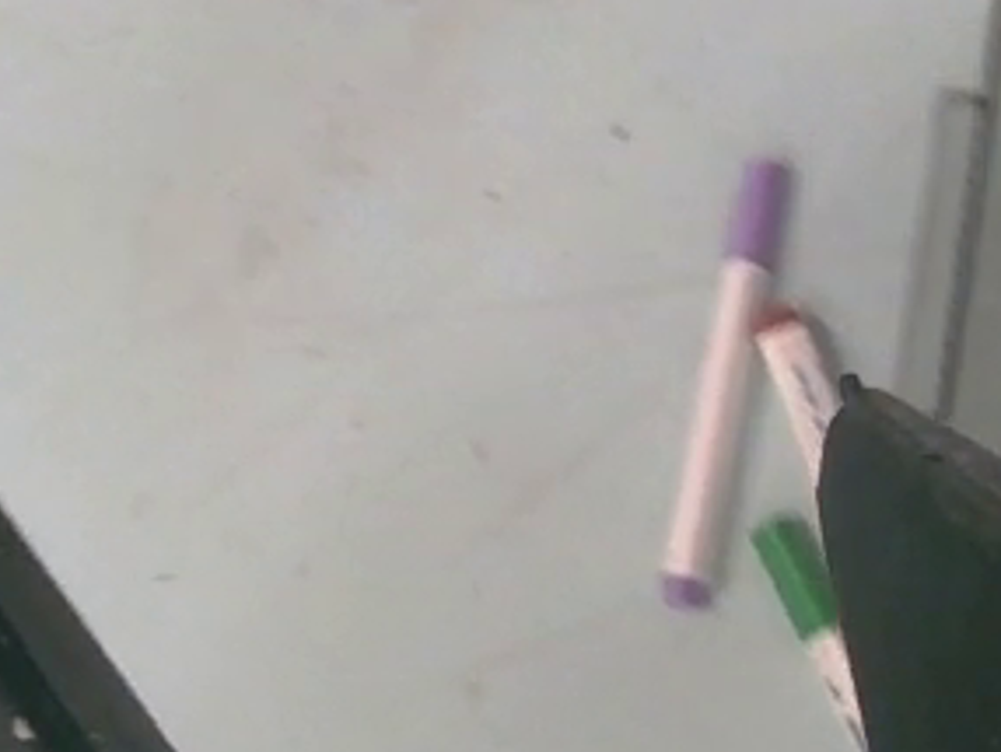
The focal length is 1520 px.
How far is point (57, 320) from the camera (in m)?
0.461
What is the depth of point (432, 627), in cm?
39.7
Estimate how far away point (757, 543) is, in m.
0.379
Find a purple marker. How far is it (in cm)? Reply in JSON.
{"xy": [764, 180], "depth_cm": 41.3}
